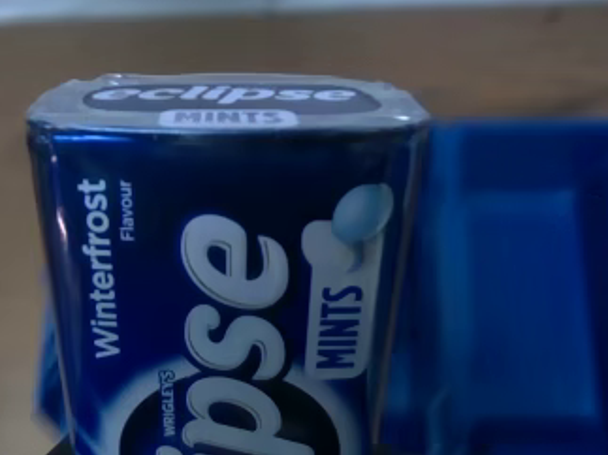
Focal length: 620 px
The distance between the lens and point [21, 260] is 38.6 cm.
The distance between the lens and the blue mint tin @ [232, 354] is 6.4 cm.
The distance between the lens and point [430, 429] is 31.2 cm.
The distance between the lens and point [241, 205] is 5.8 cm.
